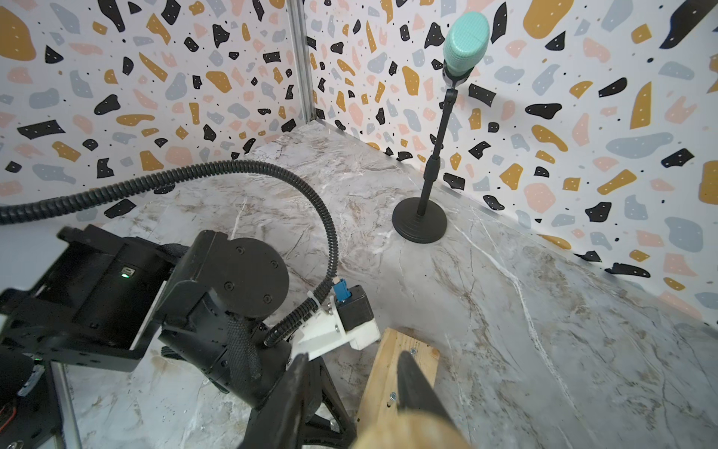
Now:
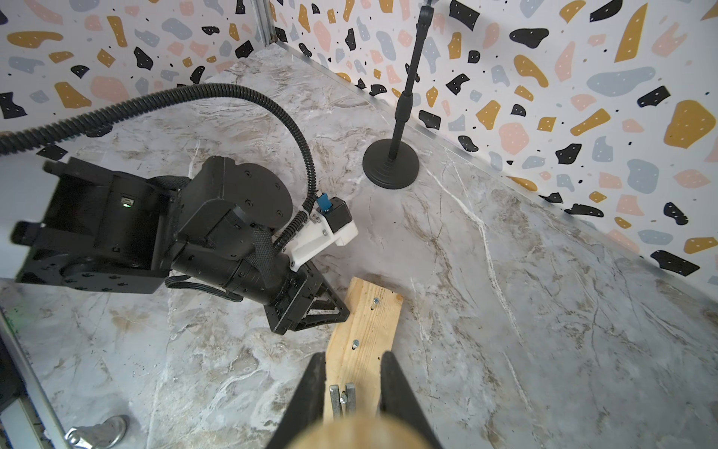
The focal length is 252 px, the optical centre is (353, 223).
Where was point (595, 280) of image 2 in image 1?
[655, 347]
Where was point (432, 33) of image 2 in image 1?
[454, 109]
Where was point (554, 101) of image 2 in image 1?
[576, 163]
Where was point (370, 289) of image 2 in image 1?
[404, 341]
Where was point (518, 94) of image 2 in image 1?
[540, 157]
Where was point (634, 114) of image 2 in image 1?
[660, 174]
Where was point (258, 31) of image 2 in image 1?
[301, 111]
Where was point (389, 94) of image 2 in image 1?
[415, 159]
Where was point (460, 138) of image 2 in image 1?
[485, 198]
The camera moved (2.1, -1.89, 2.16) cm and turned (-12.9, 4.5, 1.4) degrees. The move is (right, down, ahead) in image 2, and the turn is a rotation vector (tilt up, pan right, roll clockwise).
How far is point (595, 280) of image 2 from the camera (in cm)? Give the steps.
Match in image 1: (655, 347)
Lens distortion: small, but non-square pixels can throw off triangulation
Depth: about 42.5 cm
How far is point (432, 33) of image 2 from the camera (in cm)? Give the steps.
Match in image 1: (454, 109)
Lens distortion: small, but non-square pixels can throw off triangulation
Depth: about 47.0 cm
